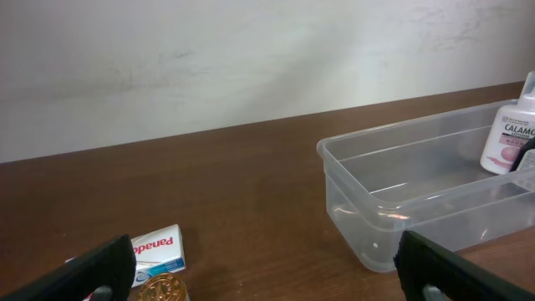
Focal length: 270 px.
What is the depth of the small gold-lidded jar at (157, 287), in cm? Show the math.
Real span: about 3.7 cm
Endpoints: (141, 287), (185, 287)
Apparent span = 185 - 141 = 44 px
Distance = focal length * real span / apparent span = 270 * 3.7 / 44 = 22.7 cm
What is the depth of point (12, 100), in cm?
51.6
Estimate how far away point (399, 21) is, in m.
0.59
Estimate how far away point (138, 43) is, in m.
0.52
